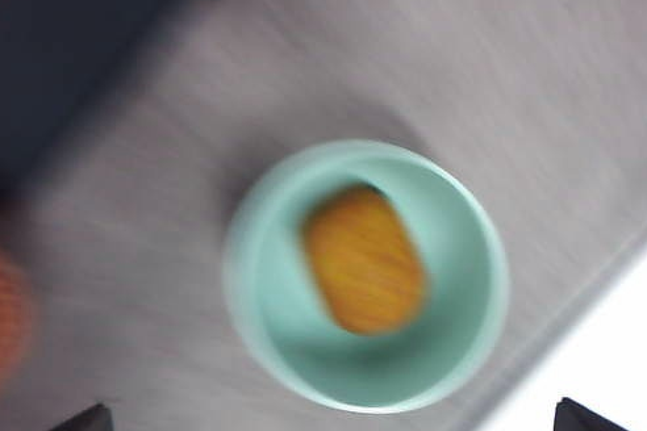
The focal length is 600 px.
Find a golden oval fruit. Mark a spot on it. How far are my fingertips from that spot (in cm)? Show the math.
Where the fingertips would meet: pixel (340, 416), depth ≈ 12.3 cm
Golden oval fruit: pixel (364, 260), depth ≈ 28.2 cm
Forward = object depth - fingertip depth = 28.2 - 12.3 = 15.9 cm
Right of the fingertips ≈ 1.3 cm
Down from the fingertips ≈ -3.6 cm
Straight-line distance = √(forward² + right² + down²) = √(15.9² + 1.3² + (-3.6)²) = 16.4 cm
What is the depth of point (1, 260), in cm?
32.2
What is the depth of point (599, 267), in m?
0.325
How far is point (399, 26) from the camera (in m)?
0.312
